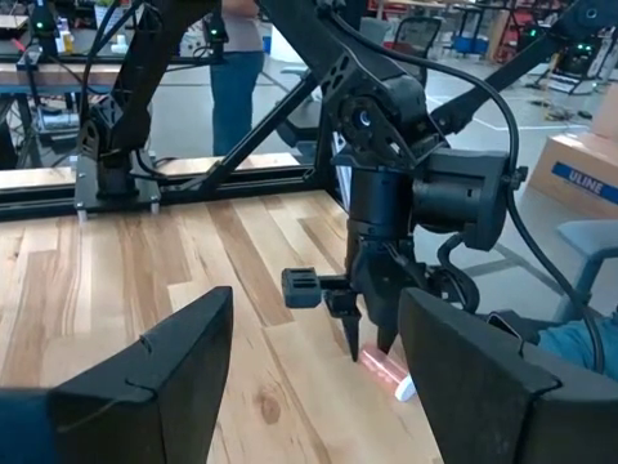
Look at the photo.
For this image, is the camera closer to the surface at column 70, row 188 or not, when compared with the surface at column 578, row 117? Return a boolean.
True

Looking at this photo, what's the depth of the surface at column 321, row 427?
0.38 m.

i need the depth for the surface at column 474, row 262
2.37 m.

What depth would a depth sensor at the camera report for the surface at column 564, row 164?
3.11 m.

